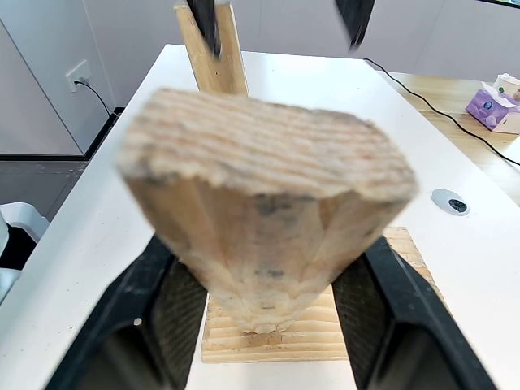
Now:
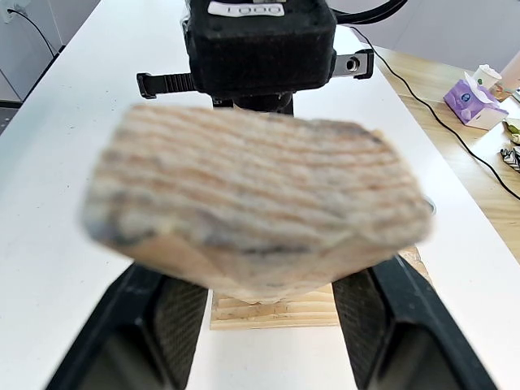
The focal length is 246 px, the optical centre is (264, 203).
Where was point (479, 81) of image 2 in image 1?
[501, 89]
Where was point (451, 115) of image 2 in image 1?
[476, 124]
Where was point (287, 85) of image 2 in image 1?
moved
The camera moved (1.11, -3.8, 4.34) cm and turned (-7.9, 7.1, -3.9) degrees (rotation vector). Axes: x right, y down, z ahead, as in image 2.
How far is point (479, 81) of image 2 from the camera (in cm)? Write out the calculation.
In image 1: (501, 89)
Lens distortion: small
With the camera's turn undone = (501, 89) rotated by (7.9, -7.1, 3.9) degrees = (469, 75)
Parallax in x = 469 - 479 = -10 px
Pixels from centre = 469 - 264 = 205 px
Depth = (focal length * move right - pixels from centre * move ahead) / parallax = (246 * 1.11 - 205 * 4.34) / (-10) = (273.06 - 889.7) / (-10) = -616.64 / (-10) = 61.7 cm
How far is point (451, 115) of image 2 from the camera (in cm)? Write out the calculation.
In image 1: (476, 124)
Lens distortion: small
With the camera's turn undone = (476, 124) rotated by (7.9, -7.1, 3.9) degrees = (442, 108)
Parallax in x = 442 - 451 = -9 px, too small to triangulate
Estimated depth ~ 61.1 cm
